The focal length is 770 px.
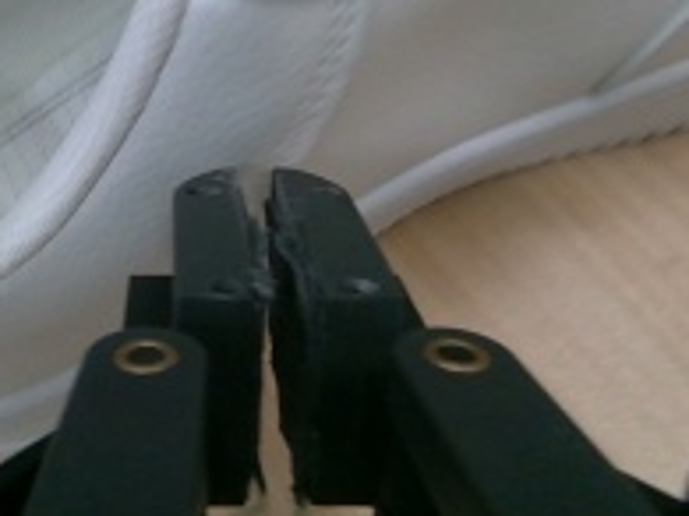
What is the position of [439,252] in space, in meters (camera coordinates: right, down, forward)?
(0.019, -0.001, 0.171)

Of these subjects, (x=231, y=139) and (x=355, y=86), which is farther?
(x=355, y=86)

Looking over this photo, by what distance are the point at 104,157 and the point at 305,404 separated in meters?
0.035

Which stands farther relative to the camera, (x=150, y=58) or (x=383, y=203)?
(x=383, y=203)

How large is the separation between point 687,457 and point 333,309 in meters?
0.099

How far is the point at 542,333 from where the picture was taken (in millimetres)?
162

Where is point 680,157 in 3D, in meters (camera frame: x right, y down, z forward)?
(0.068, -0.021, 0.172)

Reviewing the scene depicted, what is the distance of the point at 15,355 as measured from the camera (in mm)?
105

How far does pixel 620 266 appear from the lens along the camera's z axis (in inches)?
6.52

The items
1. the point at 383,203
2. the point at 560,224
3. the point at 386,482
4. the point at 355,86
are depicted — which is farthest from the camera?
the point at 560,224

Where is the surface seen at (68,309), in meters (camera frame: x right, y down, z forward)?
(-0.038, 0.007, 0.102)

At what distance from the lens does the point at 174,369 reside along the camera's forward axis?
69 mm

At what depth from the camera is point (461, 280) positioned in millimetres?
168

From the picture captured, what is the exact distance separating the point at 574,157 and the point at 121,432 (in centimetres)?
13.7

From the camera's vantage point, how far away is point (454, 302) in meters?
0.167

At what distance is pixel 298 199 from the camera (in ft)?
0.307

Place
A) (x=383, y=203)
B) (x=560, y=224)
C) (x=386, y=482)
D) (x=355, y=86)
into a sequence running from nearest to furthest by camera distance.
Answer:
(x=386, y=482) → (x=355, y=86) → (x=383, y=203) → (x=560, y=224)

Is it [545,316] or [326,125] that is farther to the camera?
[545,316]

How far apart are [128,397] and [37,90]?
0.127m

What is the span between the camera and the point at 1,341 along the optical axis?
0.098 metres

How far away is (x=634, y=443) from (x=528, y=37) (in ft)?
0.254

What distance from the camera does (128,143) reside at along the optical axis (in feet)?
0.278

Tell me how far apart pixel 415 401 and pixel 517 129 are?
0.290 feet
